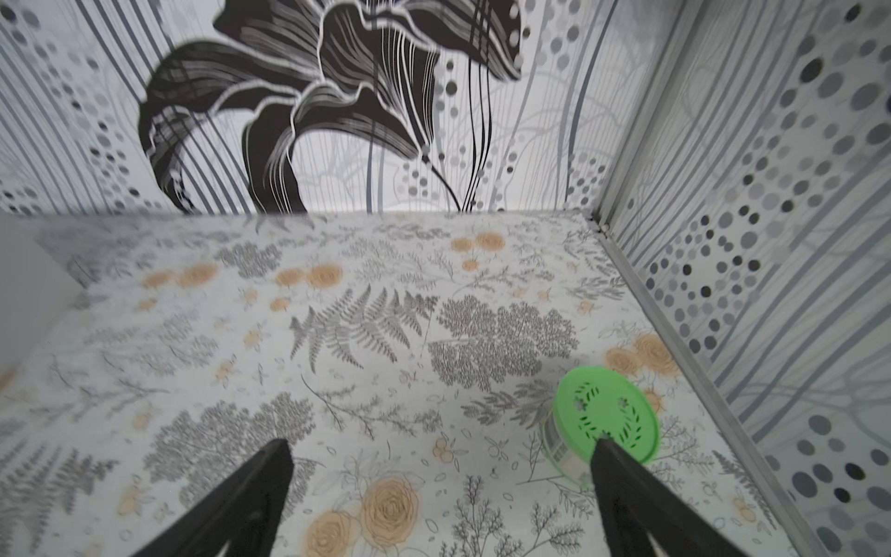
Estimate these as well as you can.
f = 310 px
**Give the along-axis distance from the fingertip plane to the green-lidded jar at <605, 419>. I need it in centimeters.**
8.7 cm.

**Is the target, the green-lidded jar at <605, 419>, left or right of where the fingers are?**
Right.

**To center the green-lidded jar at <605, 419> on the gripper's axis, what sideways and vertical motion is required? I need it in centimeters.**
11.0 cm to the right; 8.6 cm down.

